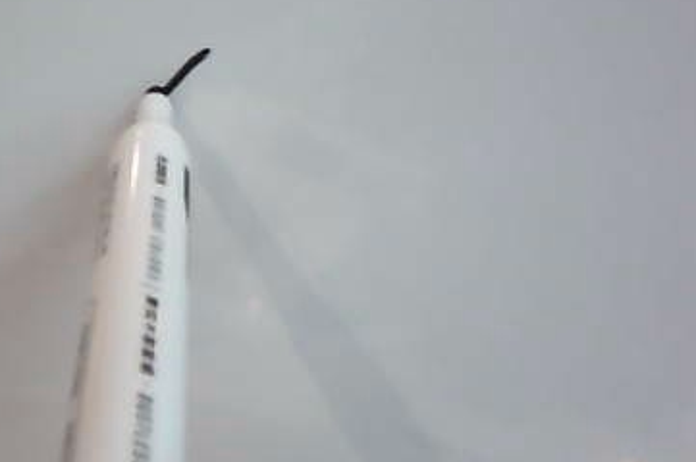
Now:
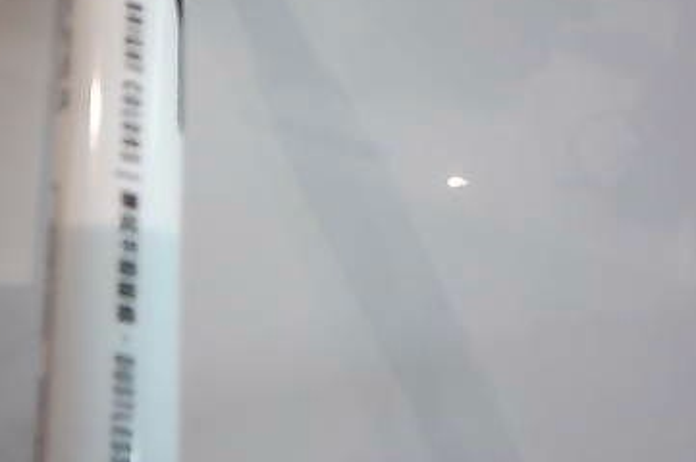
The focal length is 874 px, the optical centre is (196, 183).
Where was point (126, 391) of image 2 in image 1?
moved
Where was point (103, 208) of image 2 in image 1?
moved
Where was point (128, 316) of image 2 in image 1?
moved
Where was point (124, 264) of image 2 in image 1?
moved
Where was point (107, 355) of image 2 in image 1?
moved
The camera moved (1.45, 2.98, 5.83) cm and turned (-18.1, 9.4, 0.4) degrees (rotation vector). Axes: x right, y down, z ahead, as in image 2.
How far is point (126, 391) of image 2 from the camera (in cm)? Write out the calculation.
Match in image 1: it moved, so can't triangulate
Depth by eye ≈ 8.8 cm
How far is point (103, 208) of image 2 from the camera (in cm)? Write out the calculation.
Match in image 1: it moved, so can't triangulate
Depth by eye ≈ 8.9 cm
